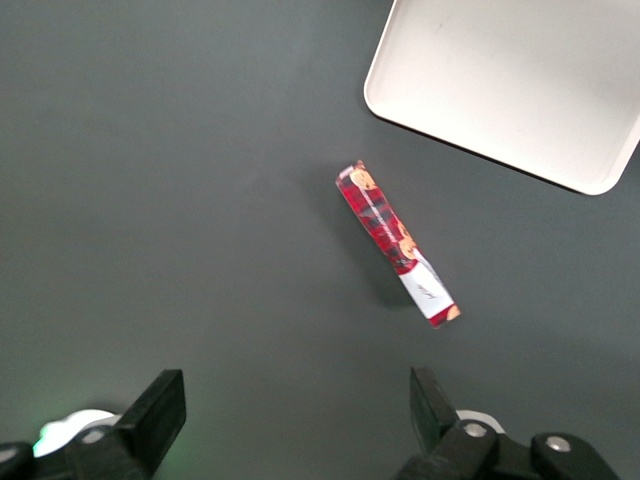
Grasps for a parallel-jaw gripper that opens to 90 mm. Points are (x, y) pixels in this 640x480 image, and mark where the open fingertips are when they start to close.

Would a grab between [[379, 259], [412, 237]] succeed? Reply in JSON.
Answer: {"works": true}

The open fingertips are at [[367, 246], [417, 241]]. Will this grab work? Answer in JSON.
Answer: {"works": true}

